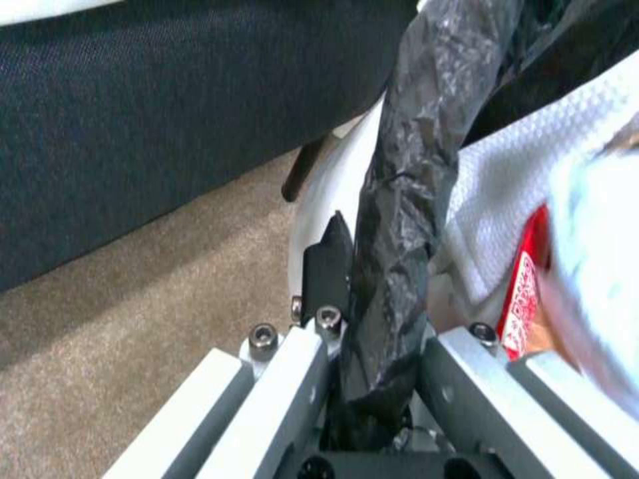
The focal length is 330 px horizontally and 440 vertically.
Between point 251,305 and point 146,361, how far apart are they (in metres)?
0.136

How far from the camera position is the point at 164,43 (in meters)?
0.140

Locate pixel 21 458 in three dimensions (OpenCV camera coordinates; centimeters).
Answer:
(-29.1, 16.1, 31.7)

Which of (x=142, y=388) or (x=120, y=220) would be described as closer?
(x=120, y=220)

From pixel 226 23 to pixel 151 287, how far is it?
11.56 inches

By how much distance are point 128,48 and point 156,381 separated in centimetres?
32.8

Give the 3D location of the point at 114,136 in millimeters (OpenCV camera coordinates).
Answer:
(-98, -37, 155)

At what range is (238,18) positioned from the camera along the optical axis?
0.202 m

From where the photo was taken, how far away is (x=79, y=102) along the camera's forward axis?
0.433 ft

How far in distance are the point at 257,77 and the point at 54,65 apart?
0.101 meters

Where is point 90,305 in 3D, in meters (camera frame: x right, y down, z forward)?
(-0.263, 0.057, 0.371)

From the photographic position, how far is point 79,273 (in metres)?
0.375

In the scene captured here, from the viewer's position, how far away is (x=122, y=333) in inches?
14.82

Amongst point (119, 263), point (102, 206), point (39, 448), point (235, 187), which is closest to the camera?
point (102, 206)

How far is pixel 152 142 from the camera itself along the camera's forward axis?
17.3cm

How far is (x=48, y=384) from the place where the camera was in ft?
1.109

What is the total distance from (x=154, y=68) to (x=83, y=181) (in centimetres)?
6.1

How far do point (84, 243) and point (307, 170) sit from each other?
305 mm

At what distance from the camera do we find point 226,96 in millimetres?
186

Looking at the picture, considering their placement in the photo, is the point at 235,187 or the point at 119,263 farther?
the point at 235,187

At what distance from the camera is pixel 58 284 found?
36.4cm

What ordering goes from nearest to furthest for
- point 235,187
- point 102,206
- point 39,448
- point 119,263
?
point 102,206
point 39,448
point 119,263
point 235,187

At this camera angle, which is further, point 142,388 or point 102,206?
point 142,388
